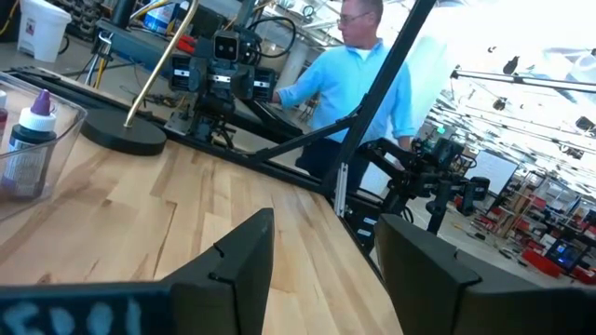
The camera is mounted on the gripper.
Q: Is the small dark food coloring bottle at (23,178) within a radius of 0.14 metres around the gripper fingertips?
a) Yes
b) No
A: b
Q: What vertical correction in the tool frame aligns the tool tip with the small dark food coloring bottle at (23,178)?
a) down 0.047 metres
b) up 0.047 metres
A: a
